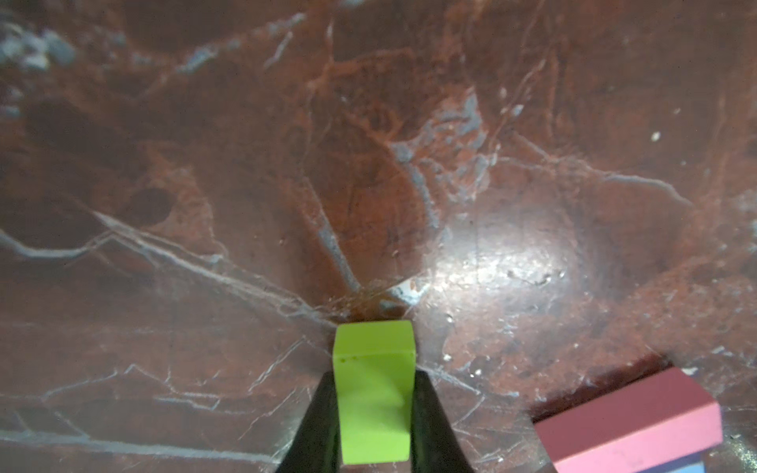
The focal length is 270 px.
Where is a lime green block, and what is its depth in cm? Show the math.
Location: (374, 347)
Opposite edges: (337, 394), (413, 390)
Size in the image = sqrt((413 - 337)^2 + (394 - 390)^2) = 76 px
Actual size ≈ 2.4 cm
Depth = focal length * actual size / size in the image = 270 * 2.4 / 76 = 8.5 cm
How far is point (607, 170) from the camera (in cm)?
7.3
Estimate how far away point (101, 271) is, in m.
0.081
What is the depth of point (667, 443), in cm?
10.3
